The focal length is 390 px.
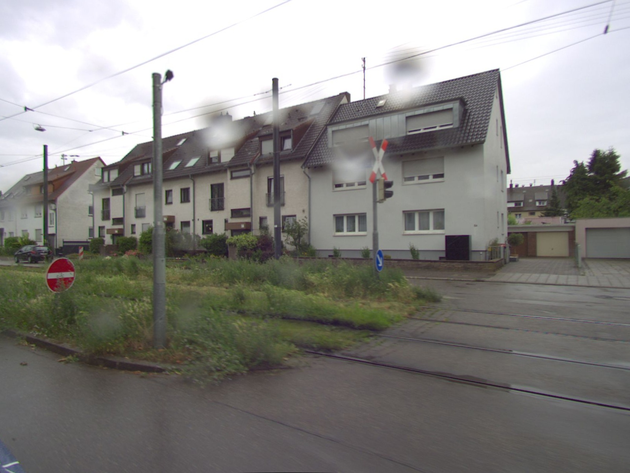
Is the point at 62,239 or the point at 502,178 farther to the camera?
the point at 62,239

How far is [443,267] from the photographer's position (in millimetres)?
18511

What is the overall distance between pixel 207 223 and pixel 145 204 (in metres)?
8.15

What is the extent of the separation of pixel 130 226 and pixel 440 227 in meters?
28.4

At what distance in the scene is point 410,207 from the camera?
879 inches

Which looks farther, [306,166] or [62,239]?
[62,239]

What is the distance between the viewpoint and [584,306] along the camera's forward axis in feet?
28.6

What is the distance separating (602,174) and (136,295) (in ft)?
228

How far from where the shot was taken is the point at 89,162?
160 ft

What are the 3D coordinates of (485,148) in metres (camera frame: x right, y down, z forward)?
(8.86, -4.45, 21.11)

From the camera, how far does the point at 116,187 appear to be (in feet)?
119

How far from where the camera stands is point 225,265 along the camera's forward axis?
46.0ft

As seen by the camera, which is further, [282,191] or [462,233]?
[282,191]

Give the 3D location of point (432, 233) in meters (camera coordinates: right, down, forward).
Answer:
(6.33, -0.14, 21.79)

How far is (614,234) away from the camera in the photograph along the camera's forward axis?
2533 cm

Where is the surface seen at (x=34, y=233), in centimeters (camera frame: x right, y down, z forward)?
(-3500, -42, 4677)

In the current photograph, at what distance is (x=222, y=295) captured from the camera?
1069 centimetres

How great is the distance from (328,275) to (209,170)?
22.1m

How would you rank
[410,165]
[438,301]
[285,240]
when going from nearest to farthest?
1. [438,301]
2. [410,165]
3. [285,240]

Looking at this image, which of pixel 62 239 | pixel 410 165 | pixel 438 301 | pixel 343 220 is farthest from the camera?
pixel 62 239

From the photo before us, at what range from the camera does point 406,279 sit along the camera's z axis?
418 inches

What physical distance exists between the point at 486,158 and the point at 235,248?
1558 centimetres

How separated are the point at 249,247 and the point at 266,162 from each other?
6.13 metres
